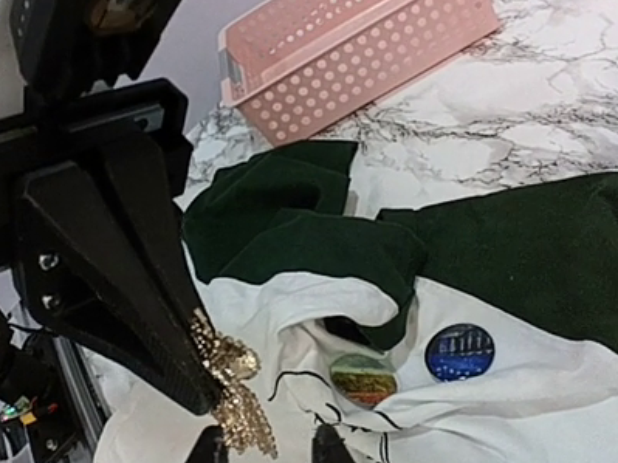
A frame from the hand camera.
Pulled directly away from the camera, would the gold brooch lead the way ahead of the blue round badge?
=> no
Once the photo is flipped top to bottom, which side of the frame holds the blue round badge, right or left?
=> right
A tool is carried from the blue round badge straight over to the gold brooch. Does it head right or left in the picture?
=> left
